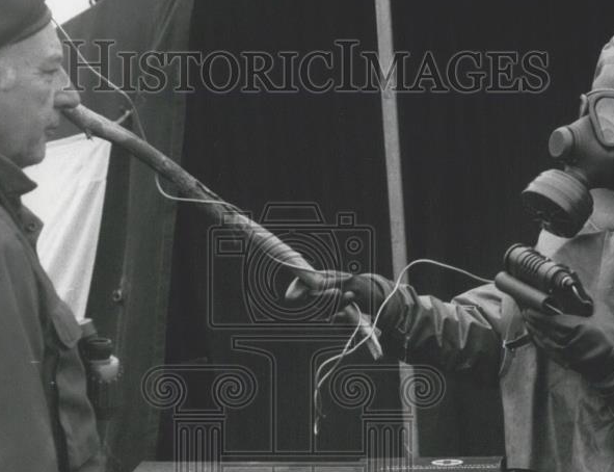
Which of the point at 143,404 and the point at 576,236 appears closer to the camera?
the point at 576,236

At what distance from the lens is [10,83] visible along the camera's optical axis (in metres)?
2.04

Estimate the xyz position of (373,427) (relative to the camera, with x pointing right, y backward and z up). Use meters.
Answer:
(0.30, -5.00, -0.86)

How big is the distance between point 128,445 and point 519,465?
2.14 meters

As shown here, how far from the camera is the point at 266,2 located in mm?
4796

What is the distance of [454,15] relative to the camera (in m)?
4.88

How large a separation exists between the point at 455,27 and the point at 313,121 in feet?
2.43

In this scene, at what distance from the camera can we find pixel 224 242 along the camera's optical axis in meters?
4.99

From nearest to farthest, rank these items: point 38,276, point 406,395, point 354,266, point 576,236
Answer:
point 38,276, point 576,236, point 406,395, point 354,266

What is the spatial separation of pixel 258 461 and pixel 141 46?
1.85 meters

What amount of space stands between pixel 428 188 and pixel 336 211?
1.39 feet

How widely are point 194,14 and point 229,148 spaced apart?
2.01 feet

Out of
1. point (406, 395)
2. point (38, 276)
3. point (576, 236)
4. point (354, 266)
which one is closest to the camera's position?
point (38, 276)

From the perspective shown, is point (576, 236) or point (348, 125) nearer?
point (576, 236)

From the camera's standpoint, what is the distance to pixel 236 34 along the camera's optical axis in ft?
15.8

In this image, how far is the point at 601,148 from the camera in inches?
105

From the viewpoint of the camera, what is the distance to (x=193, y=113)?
499 cm

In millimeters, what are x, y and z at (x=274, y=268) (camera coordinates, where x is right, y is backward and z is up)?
(-135, -4708, -138)

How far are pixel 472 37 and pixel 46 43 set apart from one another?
3.09 meters

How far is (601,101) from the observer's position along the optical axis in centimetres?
270

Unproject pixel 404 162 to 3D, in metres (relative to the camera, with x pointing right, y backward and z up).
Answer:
(0.43, -5.02, 0.33)

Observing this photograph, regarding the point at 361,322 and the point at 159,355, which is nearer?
the point at 361,322

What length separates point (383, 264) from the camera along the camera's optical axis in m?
5.06
